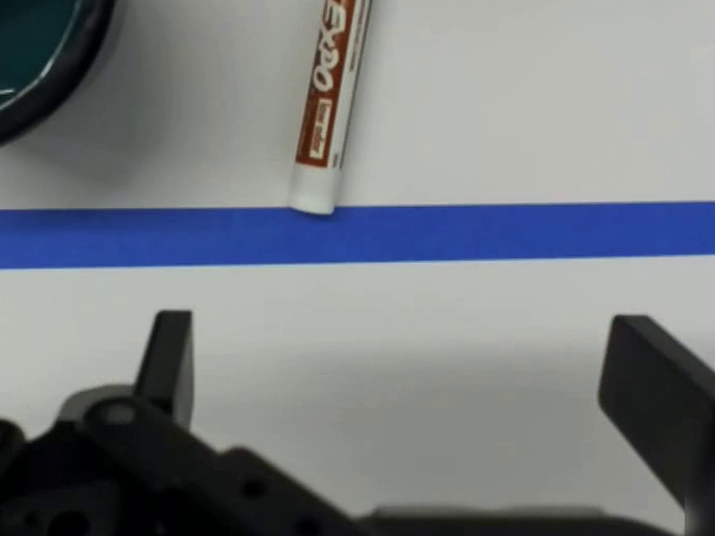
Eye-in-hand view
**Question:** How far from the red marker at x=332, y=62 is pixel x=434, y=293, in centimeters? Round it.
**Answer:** About 11 centimeters, straight-line.

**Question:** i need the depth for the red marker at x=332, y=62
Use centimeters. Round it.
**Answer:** I'd say 28 centimeters.

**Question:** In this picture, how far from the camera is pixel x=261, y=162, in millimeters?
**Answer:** It's roughly 297 millimeters from the lens.

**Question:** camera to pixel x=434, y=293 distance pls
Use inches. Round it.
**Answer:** That's 13 inches.

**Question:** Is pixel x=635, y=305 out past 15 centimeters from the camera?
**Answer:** yes

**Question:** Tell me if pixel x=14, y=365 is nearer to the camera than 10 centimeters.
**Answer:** no

